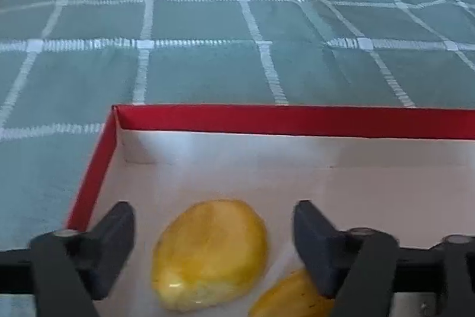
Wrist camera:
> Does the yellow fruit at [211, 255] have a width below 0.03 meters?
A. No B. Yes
A
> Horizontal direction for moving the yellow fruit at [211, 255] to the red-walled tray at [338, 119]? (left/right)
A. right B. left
A
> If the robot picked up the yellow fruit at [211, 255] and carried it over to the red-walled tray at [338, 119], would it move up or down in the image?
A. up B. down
A
